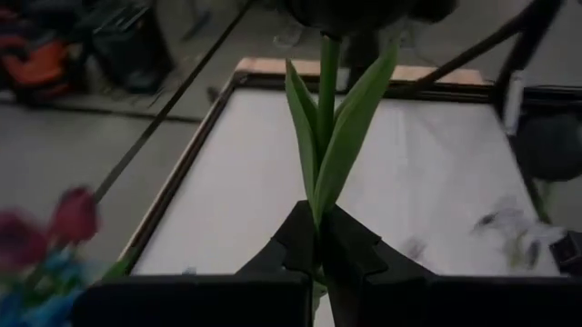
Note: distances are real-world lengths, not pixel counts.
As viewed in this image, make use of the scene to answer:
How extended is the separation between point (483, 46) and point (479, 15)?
3119 millimetres

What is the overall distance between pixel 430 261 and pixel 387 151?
0.885ft

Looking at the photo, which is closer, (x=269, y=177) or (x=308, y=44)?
(x=269, y=177)

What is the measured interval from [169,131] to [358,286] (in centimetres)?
224.7

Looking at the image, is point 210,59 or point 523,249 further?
point 210,59

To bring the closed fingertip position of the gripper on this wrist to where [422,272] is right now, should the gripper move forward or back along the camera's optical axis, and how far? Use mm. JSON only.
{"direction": "back", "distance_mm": 49}

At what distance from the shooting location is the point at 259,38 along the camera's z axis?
300.8 centimetres

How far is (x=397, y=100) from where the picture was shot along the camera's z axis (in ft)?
2.66

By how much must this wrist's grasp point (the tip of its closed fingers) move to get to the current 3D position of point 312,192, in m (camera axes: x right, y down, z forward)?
(-0.004, -0.011, -0.012)

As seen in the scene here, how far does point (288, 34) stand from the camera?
303.5 cm

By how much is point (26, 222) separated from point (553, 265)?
0.70 meters

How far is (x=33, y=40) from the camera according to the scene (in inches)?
88.45

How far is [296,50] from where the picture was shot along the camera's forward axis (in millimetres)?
2791

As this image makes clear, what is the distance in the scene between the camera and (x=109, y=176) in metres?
1.84

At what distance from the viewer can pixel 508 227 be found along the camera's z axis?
53.7 cm

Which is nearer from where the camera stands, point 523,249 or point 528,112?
point 523,249

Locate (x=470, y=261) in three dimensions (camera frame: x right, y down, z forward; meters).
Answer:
(0.305, 0.163, 0.501)

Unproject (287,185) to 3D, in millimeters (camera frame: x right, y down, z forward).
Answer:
(-11, 42, 636)

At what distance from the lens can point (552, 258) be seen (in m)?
0.49

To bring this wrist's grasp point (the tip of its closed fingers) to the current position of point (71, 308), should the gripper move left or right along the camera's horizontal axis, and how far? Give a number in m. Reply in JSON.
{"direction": "left", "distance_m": 0.173}

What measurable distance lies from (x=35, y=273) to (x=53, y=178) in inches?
83.52

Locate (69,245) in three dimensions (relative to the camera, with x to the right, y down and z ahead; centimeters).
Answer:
(-18.0, 6.4, 23.4)

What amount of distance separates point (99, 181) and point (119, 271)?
5.227ft

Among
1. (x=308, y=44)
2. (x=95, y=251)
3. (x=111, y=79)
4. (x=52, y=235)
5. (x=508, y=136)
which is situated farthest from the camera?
(x=308, y=44)

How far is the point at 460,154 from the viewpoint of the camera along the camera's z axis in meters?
0.66

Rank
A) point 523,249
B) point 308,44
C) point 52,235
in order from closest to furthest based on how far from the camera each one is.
1. point 52,235
2. point 523,249
3. point 308,44

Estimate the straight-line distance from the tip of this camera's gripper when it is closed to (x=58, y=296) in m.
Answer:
0.23
